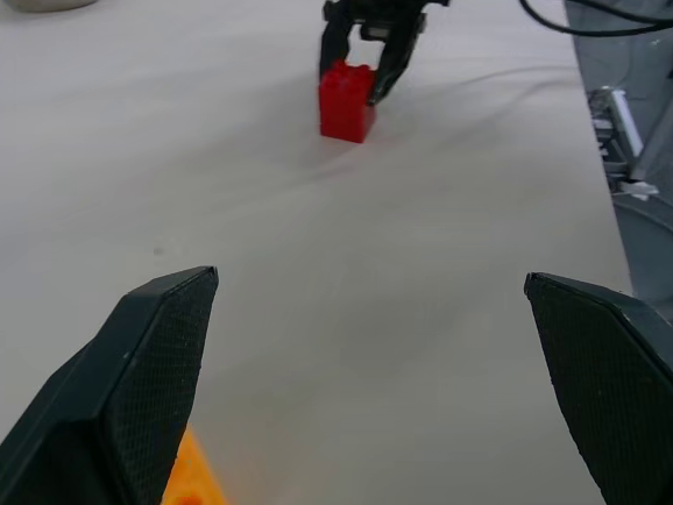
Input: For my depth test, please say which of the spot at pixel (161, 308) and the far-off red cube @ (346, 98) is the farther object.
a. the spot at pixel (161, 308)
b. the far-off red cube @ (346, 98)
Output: b. the far-off red cube @ (346, 98)
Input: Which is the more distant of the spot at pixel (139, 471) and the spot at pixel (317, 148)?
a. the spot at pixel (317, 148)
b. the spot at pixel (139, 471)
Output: a. the spot at pixel (317, 148)
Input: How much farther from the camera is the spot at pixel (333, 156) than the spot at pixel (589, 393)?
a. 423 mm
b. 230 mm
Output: b. 230 mm
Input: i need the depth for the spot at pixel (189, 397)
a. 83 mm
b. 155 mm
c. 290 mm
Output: a. 83 mm
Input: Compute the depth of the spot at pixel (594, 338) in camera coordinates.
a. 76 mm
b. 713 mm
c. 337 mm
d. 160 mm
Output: a. 76 mm
